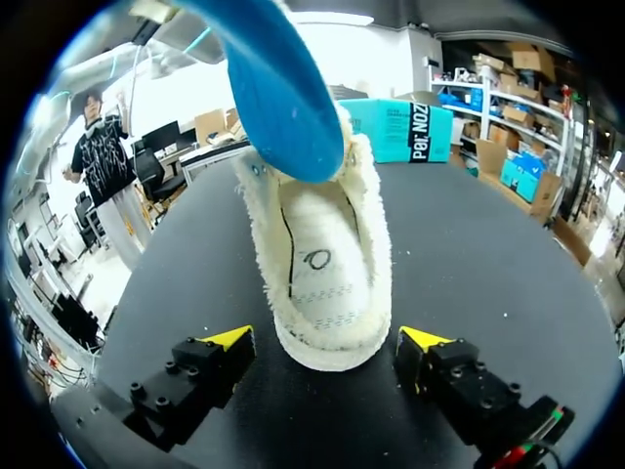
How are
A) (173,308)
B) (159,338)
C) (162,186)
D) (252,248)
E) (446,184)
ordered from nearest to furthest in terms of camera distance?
1. (159,338)
2. (173,308)
3. (252,248)
4. (446,184)
5. (162,186)

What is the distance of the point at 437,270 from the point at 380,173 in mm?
254

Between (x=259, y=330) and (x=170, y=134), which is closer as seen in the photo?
(x=259, y=330)

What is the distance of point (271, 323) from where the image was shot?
14.3cm

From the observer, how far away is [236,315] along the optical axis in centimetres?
14.9

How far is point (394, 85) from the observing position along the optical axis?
2.50 metres

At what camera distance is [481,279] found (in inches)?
6.04

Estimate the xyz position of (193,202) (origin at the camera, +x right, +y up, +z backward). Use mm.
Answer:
(-264, 95, -343)

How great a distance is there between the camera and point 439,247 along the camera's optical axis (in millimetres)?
192

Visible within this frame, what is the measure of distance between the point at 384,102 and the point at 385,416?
18.11 inches

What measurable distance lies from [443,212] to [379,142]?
0.22 meters

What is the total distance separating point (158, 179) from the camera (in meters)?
1.56

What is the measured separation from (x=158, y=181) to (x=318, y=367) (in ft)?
8.08

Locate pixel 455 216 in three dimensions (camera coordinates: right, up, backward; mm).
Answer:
(178, 46, -238)

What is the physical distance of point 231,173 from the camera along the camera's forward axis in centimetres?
45.5

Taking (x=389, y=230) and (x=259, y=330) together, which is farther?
(x=389, y=230)

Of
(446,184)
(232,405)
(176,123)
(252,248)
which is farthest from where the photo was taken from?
(176,123)

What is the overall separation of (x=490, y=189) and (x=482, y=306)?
0.34 meters

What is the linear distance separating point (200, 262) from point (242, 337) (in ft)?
0.51

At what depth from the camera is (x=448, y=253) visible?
185 mm

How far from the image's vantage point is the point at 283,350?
0.13 meters

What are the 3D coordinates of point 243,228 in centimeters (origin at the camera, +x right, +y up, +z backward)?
(-10.5, 2.8, -24.8)

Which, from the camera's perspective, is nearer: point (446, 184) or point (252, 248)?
point (252, 248)
